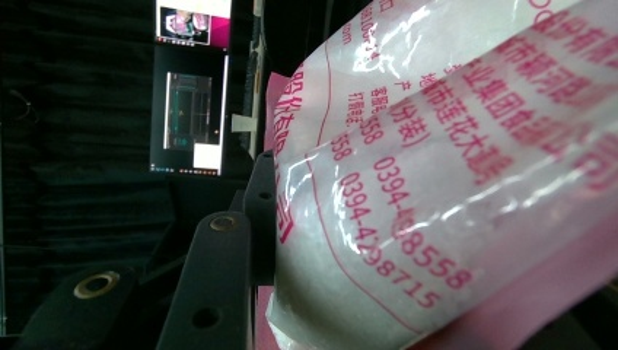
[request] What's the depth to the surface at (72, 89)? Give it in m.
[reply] Estimated at 2.186 m.
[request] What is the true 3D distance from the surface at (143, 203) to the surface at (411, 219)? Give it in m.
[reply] That's roughly 2.645 m.
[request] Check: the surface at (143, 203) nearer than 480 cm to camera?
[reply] yep
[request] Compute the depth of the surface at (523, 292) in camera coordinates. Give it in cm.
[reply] It's 5.9 cm away.
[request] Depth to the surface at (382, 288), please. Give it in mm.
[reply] 66 mm from the camera.
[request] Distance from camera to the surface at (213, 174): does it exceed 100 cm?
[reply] yep
